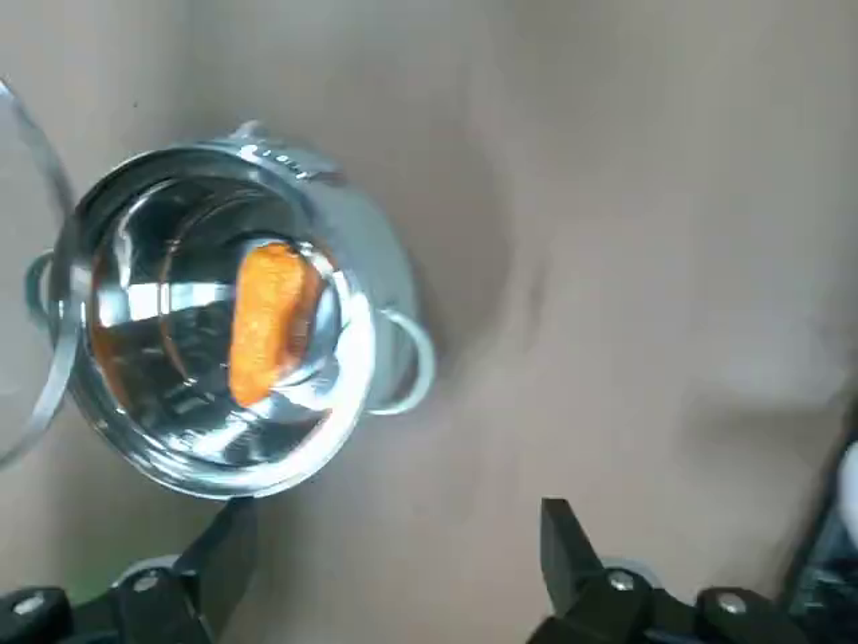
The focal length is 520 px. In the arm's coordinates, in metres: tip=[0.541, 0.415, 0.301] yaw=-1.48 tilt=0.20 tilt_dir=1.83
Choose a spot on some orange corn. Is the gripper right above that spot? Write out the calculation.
Orange corn: pixel (278, 282)
Going straight down, the gripper lands at: (489, 336)
Error right in the image ~ -0.155 m
Error up in the image ~ 0.051 m
Image right, in the arm's axes = (cos(yaw), sin(yaw)) = (cos(-1.48), sin(-1.48)) = (0.091, -0.996)
Image up, in the arm's axes = (-sin(yaw), cos(yaw)) = (0.996, 0.091)
Move = error right * image right + error up * image up = -0.155 * (0.091, -0.996) + 0.051 * (0.996, 0.091) = (0.037, 0.159) m
New position = tip + move = (0.541, 0.415) + (0.037, 0.159) = (0.578, 0.574) m
Length of the move = sqrt(0.037**2 + 0.159**2) = 0.163 m
Lined up (within 0.02 m)? 0.163 >= 0.02, so no
